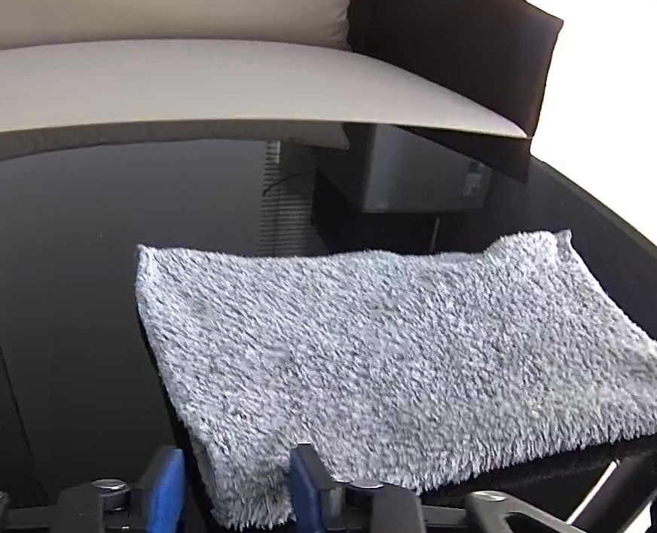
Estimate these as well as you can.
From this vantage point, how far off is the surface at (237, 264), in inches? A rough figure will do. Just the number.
11
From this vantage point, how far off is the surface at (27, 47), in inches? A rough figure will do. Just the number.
37
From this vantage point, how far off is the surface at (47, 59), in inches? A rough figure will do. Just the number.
34
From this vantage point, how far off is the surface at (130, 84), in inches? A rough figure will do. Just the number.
29
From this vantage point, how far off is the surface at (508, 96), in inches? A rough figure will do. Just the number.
36
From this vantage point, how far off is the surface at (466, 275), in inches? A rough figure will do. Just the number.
12
